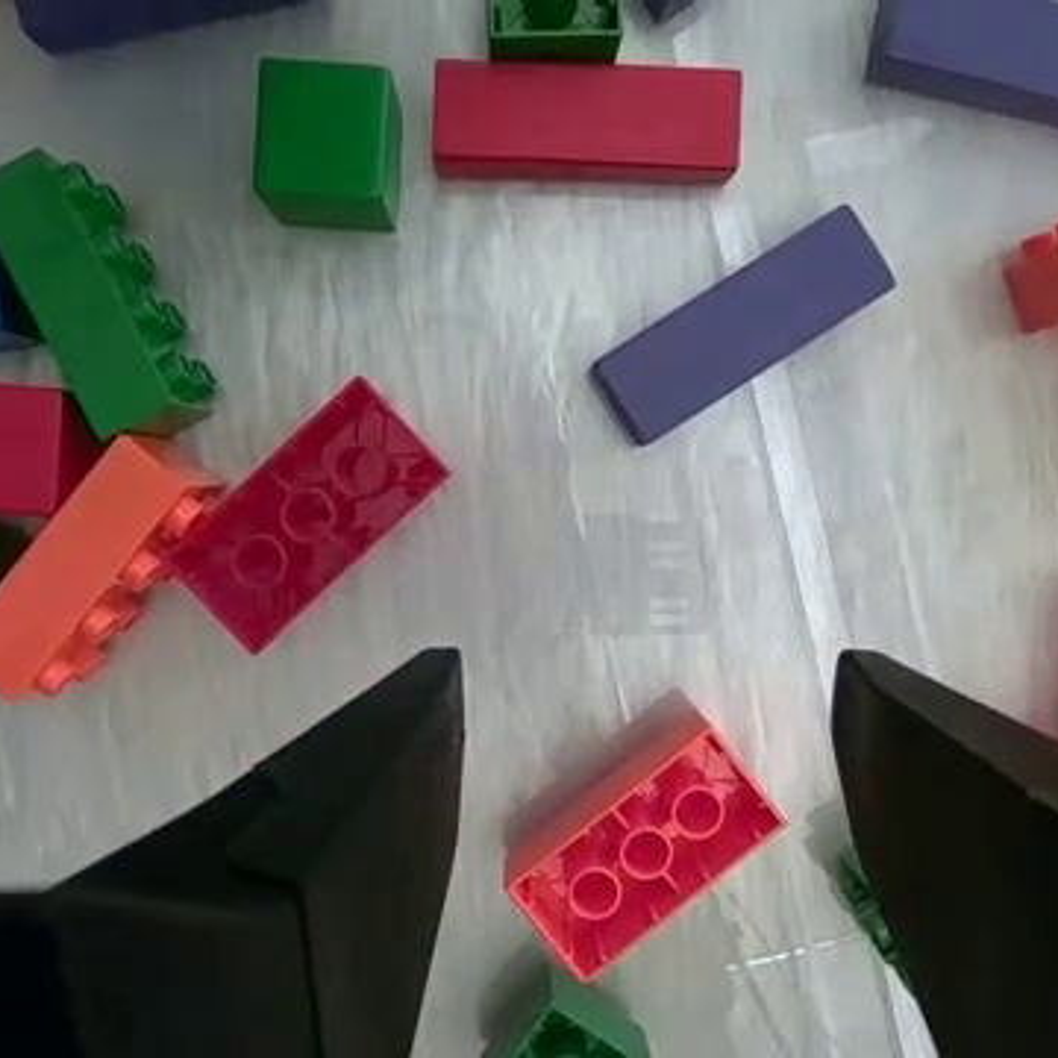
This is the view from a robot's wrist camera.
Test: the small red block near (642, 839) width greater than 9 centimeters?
No.
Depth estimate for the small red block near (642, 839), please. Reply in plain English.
Measured from the camera, the small red block near (642, 839) is 23.5 centimeters away.
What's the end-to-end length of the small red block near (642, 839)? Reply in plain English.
At full length, the small red block near (642, 839) measures close to 6.4 centimeters.
